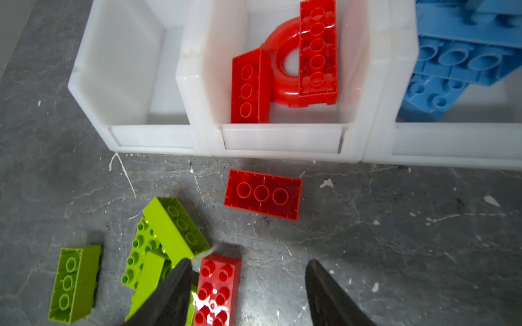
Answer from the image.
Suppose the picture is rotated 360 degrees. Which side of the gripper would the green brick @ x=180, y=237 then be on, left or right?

left

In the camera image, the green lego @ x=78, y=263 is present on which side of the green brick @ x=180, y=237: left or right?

left

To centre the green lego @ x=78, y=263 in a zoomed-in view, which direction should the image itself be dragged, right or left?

right

